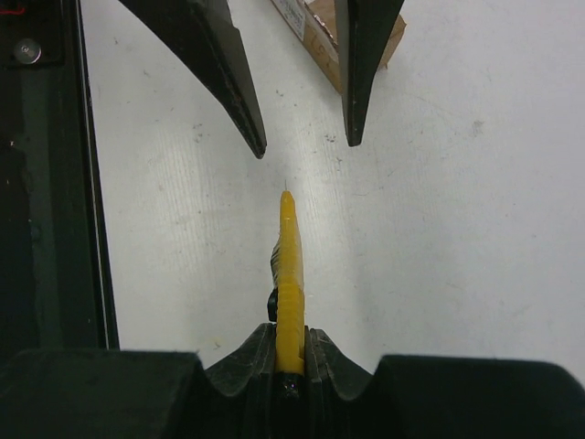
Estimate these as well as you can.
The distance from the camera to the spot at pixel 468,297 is 40.1 centimeters.
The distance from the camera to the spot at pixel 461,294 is 40.1 centimeters.
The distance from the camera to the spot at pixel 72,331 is 39.0 centimeters.
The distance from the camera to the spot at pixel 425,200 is 40.3 centimeters.
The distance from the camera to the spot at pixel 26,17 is 39.3 centimeters.
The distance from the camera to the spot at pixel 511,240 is 40.4 centimeters.
